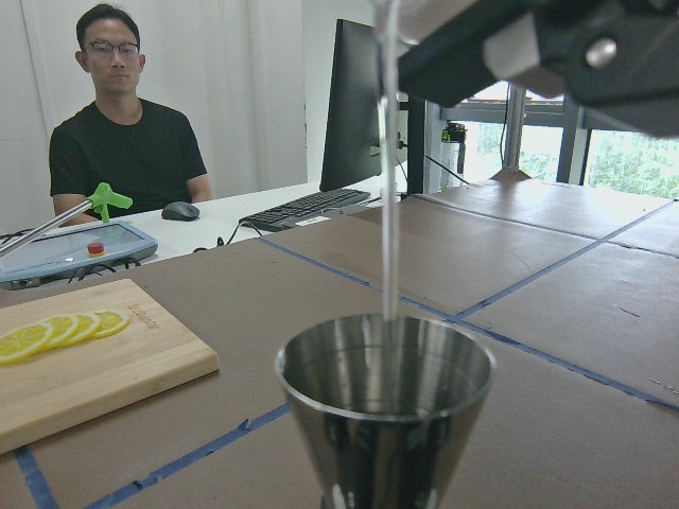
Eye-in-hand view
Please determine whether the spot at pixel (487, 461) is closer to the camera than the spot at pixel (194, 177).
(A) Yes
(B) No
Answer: A
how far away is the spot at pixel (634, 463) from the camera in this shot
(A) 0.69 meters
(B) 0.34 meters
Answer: B
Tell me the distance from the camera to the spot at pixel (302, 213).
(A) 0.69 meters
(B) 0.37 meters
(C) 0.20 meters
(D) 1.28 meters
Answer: D
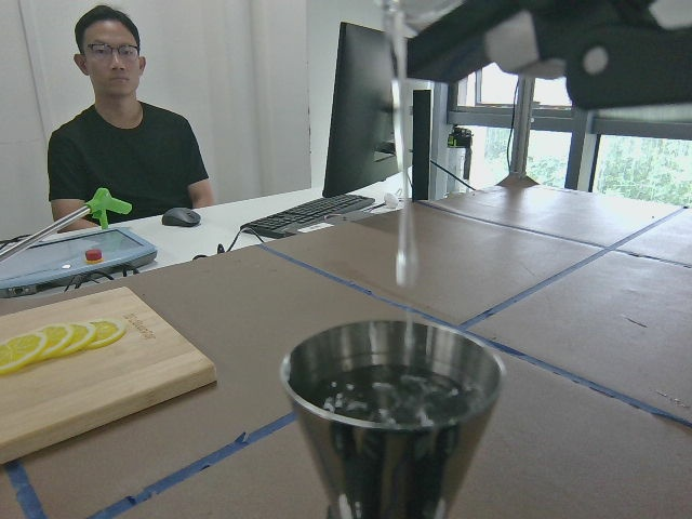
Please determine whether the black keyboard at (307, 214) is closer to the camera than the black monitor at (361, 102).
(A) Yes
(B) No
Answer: B
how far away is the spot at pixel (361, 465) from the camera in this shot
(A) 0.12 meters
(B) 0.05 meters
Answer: A
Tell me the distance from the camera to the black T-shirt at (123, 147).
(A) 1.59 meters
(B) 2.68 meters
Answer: A
